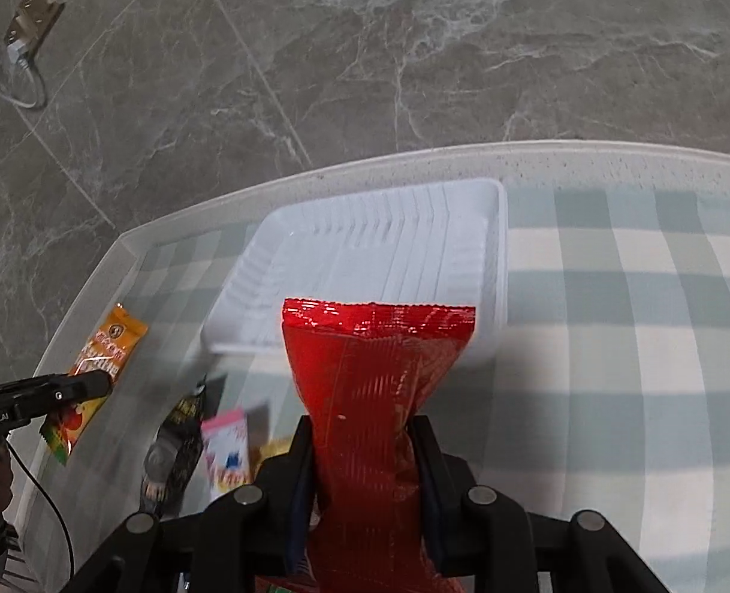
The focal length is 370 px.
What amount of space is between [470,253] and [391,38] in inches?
7.94

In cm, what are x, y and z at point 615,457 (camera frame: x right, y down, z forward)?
(15.0, 9.1, 16.6)

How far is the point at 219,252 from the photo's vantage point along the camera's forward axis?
468 millimetres

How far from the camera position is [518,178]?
0.317 m

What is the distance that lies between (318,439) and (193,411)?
240 millimetres

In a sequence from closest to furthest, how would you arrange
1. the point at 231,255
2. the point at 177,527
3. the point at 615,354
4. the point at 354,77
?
1. the point at 177,527
2. the point at 615,354
3. the point at 354,77
4. the point at 231,255

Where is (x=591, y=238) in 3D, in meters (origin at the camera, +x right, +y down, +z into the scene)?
(0.193, -0.054, 0.270)

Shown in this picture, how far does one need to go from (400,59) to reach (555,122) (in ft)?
0.477

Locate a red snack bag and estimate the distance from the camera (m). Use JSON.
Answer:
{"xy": [371, 397], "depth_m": 0.101}

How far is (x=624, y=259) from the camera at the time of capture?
246 mm

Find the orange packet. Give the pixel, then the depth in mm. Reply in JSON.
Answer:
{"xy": [101, 361], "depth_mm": 167}

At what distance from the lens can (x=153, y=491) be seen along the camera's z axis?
0.231m

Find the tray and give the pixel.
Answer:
[491, 253]

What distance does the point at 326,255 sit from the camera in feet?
1.236

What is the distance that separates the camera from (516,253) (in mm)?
291

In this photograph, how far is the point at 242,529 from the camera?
0.194 ft

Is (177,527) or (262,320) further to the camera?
(262,320)

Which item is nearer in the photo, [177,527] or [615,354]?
[177,527]

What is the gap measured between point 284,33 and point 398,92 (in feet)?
0.392

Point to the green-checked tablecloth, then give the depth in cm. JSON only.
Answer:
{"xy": [661, 337], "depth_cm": 19.6}

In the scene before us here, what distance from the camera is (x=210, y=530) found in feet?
0.185
